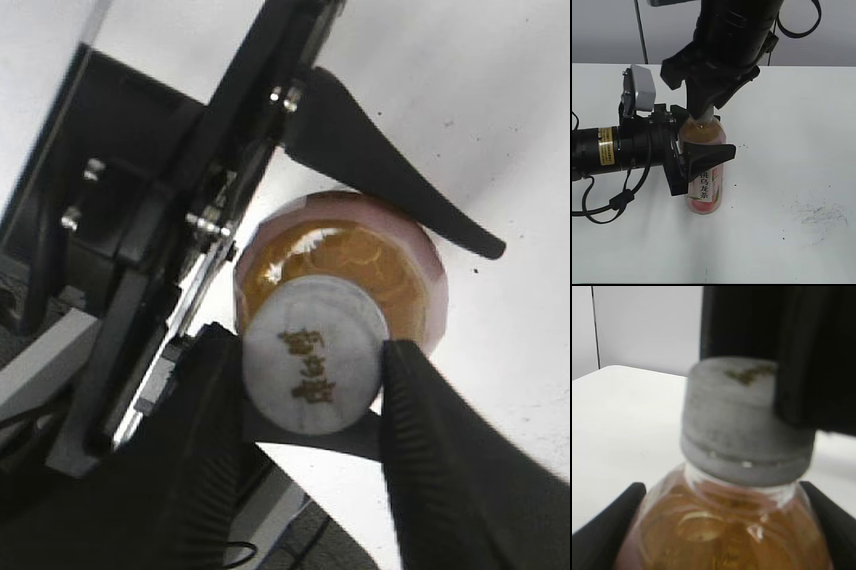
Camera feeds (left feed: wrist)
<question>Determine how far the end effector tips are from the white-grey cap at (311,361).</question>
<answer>16 mm.</answer>
